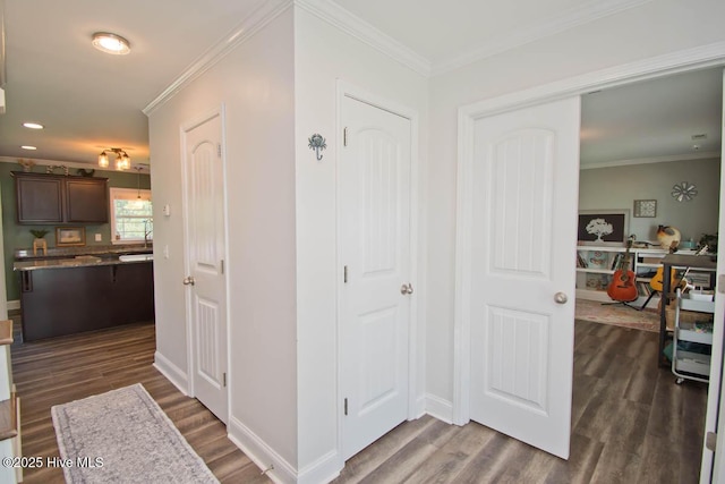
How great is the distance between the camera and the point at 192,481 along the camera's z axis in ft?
5.96

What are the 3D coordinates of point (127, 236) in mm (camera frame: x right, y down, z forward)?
(-4554, -110, 6664)

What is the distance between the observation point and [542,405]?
2.05 m

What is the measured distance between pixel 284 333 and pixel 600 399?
2564 millimetres

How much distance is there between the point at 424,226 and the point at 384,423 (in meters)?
1.33

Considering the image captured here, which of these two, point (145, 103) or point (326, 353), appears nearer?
point (326, 353)

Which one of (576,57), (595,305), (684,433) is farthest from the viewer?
(595,305)

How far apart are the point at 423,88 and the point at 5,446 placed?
8.75 feet

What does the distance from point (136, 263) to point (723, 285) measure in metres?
5.62

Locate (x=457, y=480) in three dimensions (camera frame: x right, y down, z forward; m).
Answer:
(0.51, 1.27, 1.84)

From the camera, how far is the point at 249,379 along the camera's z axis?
2.04m

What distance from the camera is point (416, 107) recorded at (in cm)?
233

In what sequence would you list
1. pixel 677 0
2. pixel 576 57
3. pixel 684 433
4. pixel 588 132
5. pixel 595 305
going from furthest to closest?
pixel 595 305, pixel 588 132, pixel 684 433, pixel 576 57, pixel 677 0

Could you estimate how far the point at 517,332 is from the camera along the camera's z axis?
2.13 metres

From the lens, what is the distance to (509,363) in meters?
2.17

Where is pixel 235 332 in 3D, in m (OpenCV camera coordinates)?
(-0.80, 0.57, 2.15)

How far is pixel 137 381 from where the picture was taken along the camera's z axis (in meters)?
3.00

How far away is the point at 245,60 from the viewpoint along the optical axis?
1.97 m

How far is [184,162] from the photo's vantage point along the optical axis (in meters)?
2.67

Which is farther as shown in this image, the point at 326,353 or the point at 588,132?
the point at 588,132

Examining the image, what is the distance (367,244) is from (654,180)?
19.1 feet

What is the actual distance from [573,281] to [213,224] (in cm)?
225

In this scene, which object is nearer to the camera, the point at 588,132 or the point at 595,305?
the point at 588,132
